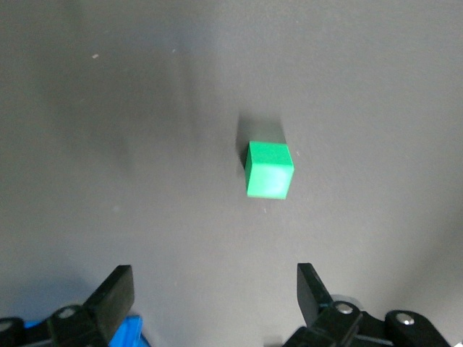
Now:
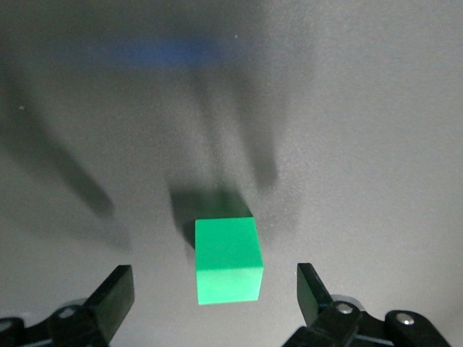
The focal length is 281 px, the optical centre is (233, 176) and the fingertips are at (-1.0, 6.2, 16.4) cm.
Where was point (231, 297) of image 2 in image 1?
[269, 192]
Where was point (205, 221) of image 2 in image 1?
[256, 142]
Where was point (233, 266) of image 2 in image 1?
[275, 163]
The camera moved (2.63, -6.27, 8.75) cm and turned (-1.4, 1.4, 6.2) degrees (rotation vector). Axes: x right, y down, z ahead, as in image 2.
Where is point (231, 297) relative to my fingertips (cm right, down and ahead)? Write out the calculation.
Match in image 1: (269, 192)
Lens distortion: small
With the camera's turn undone = (269, 192) rotated by (1.4, -1.4, -6.2) degrees = (263, 182)
Parallax in y = 182 - 297 = -115 px
Pixels from centre = 182 - 176 = 6 px
Depth = (focal length * move down - pixels from centre * move ahead) / parallax = (281 * (-6.27) - 6 * 8.75) / (-115) = (-1761.87 - 52.5) / (-115) = -1814.37 / (-115) = 15.8 cm
Right of the camera = (x - centre x) * depth / focal length = (231 - 233) * 15.8 / 281 = -0.1 cm
Down from the camera = (y - centre y) * depth / focal length = (297 - 176) * 15.8 / 281 = 6.8 cm
Offset = (right, down, depth) - fingertips = (-0.1, 6.8, 15.8) - (-1.0, 6.2, 16.4) = (0.9, 0.6, -0.6) cm
Between the fingers? yes
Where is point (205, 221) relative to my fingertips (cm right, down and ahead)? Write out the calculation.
Match in image 1: (256, 142)
Lens distortion: small
With the camera's turn undone = (256, 142) rotated by (1.4, -1.4, -6.2) degrees = (245, 133)
Parallax in y = 133 - 221 = -88 px
Pixels from centre = 133 - 176 = -43 px
Depth = (focal length * move down - pixels from centre * move ahead) / parallax = (281 * (-6.27) - (-43) * 8.75) / (-88) = (-1761.87 - (-376.25)) / (-88) = -1385.62 / (-88) = 15.7 cm
Right of the camera = (x - centre x) * depth / focal length = (205 - 233) * 15.7 / 281 = -1.6 cm
Down from the camera = (y - centre y) * depth / focal length = (221 - 176) * 15.7 / 281 = 2.5 cm
Offset = (right, down, depth) - fingertips = (-1.6, 2.5, 15.7) - (-1.0, 6.2, 16.4) = (-0.6, -3.7, -0.7) cm
Between the fingers? no
